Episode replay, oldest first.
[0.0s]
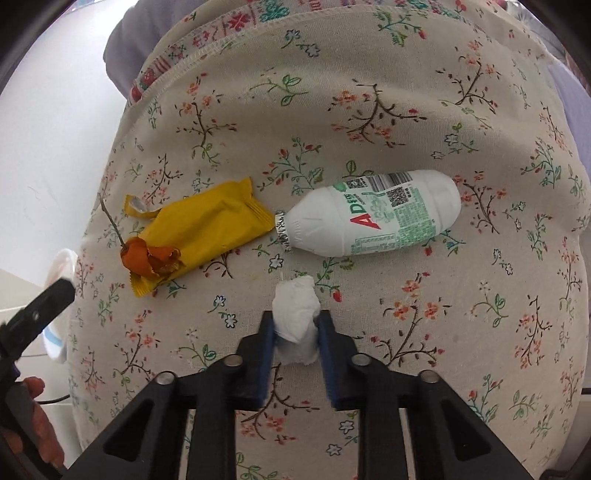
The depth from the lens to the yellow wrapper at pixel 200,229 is 148 mm.
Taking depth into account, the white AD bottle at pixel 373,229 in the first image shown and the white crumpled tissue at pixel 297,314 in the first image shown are 60 mm apart.
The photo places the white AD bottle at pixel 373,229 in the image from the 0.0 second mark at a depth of 118 mm.
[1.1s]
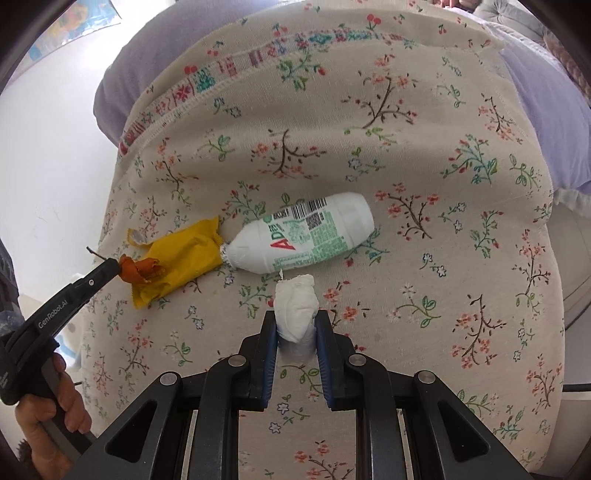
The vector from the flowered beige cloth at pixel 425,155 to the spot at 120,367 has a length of 351 mm.
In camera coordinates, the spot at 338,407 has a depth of 62 mm.
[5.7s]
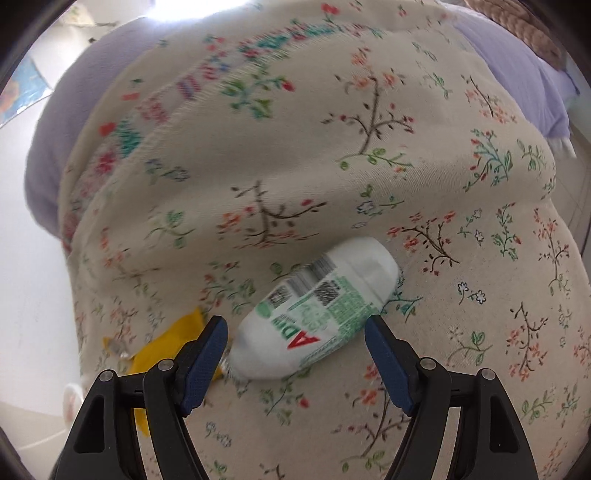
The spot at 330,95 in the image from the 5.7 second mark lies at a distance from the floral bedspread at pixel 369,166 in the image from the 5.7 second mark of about 42 mm.
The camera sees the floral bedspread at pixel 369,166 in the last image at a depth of 99 mm.
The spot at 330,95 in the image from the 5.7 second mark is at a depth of 91 mm.
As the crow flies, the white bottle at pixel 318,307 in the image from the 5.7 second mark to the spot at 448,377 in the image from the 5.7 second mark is 77 mm.
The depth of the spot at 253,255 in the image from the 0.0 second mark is 149 mm.
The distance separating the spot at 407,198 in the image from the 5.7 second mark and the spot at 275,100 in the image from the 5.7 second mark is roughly 80 mm.
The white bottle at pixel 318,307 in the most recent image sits 122 mm from the camera.
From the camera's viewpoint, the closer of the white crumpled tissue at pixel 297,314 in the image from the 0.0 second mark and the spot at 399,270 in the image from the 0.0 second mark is the white crumpled tissue at pixel 297,314 in the image from the 0.0 second mark.
